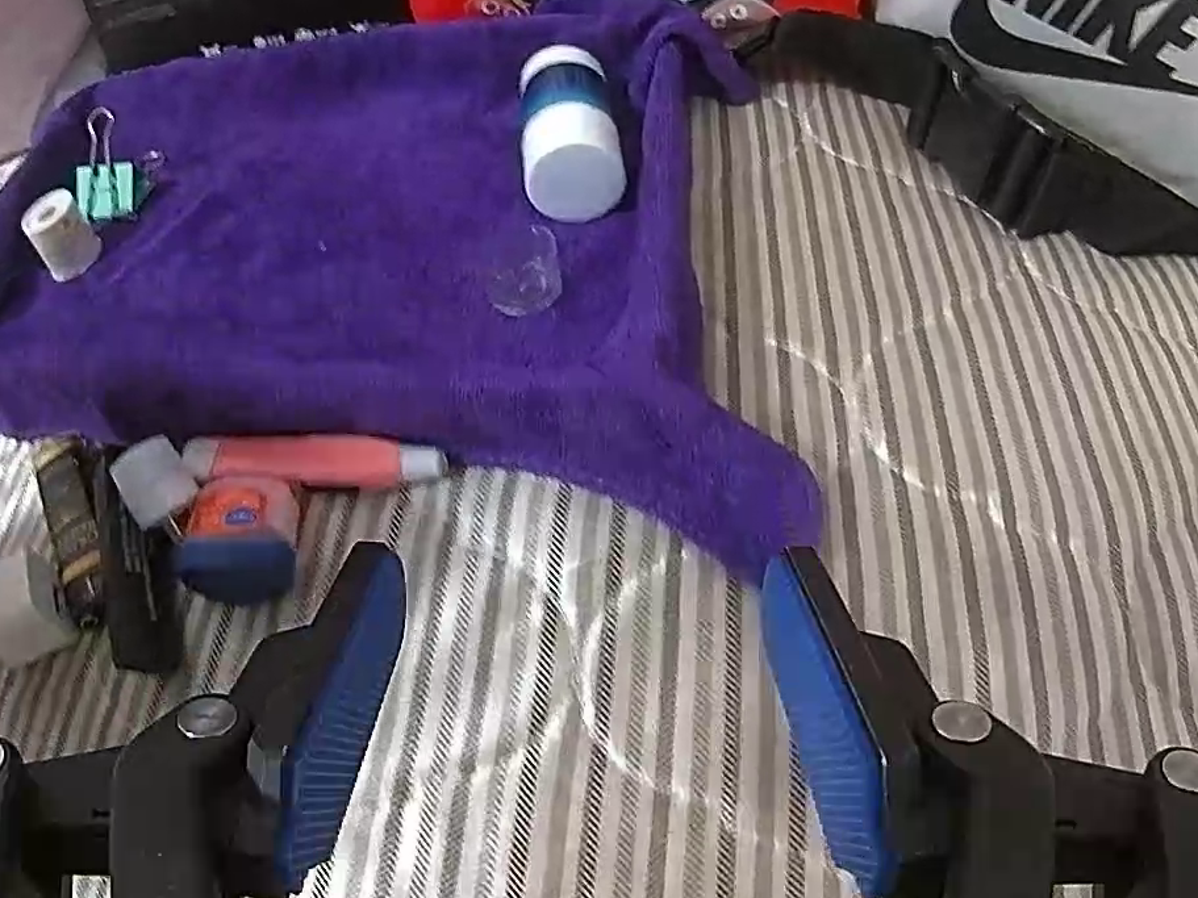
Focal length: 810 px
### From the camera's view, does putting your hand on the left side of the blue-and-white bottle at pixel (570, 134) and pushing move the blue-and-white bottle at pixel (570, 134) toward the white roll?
no

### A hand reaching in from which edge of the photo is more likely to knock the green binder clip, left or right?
left

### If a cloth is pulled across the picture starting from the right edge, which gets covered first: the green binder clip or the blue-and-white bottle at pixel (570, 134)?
the blue-and-white bottle

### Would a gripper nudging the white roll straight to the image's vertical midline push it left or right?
right

